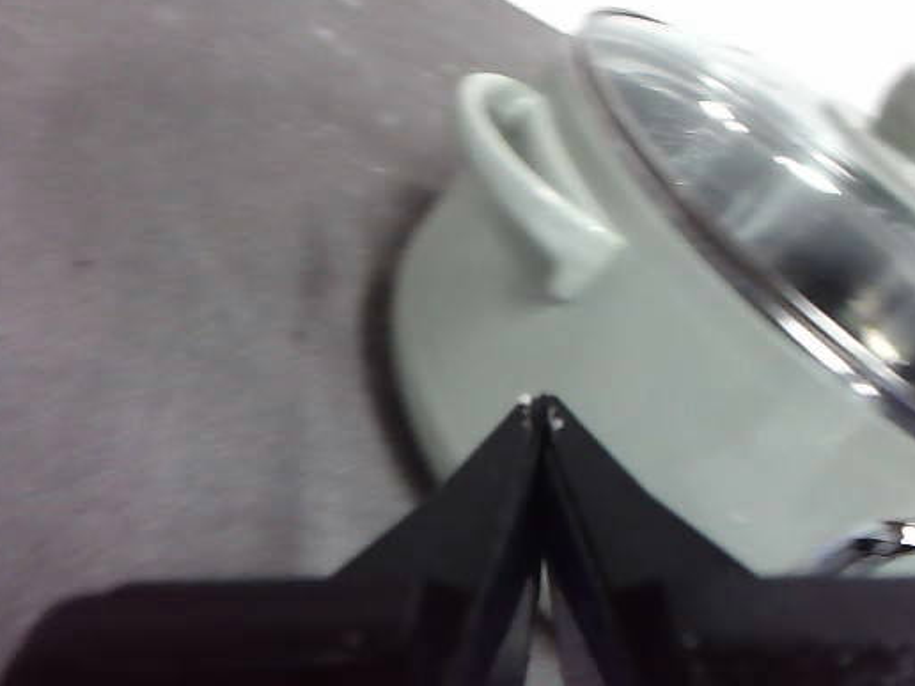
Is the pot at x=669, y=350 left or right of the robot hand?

Right, as far as I can tell.

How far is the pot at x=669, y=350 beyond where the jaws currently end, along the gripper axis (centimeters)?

The pot at x=669, y=350: 7.0cm.

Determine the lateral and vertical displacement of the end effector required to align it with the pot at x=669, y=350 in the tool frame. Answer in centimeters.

You'd move 3.3cm to the right and 2.1cm down.

